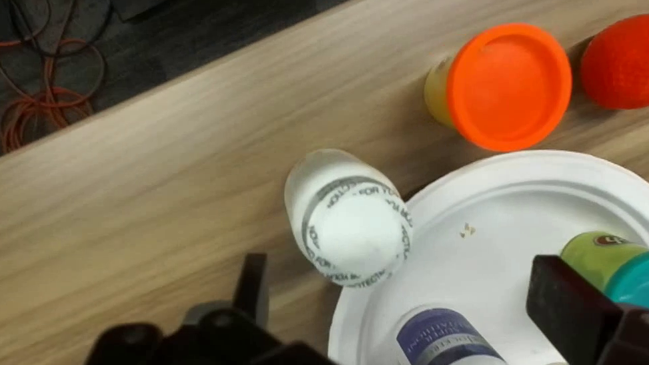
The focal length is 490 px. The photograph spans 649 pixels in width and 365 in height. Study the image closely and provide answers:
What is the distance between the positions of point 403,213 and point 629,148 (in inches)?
6.81

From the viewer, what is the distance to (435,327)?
24.9 centimetres

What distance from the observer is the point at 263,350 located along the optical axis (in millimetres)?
98

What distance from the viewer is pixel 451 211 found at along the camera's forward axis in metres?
0.252

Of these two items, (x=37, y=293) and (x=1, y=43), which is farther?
(x=1, y=43)

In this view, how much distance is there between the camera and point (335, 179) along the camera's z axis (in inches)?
7.25

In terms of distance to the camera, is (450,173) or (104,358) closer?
(104,358)

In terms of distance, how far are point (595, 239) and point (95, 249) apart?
10.36 inches

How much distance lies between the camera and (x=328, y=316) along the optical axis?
269 millimetres

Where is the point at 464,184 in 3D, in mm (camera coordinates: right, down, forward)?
(70, 1, 246)

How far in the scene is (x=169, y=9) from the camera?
1219mm

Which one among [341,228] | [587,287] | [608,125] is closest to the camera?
[587,287]

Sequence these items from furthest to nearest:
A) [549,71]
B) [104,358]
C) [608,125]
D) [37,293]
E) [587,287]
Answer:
[608,125]
[37,293]
[549,71]
[587,287]
[104,358]

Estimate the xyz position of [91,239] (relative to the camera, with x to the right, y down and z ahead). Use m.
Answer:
(-0.119, 0.029, 0.245)

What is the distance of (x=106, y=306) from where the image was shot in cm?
25.2

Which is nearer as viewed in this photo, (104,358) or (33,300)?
(104,358)

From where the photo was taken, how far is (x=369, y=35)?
0.809 feet

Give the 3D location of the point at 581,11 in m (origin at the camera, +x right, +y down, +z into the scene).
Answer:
(0.131, -0.087, 0.258)

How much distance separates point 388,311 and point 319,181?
0.106 m

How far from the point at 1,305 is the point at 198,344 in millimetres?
196

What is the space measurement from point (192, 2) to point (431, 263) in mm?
1140

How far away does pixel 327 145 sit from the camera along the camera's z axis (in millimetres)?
253

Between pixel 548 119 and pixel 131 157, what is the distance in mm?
193
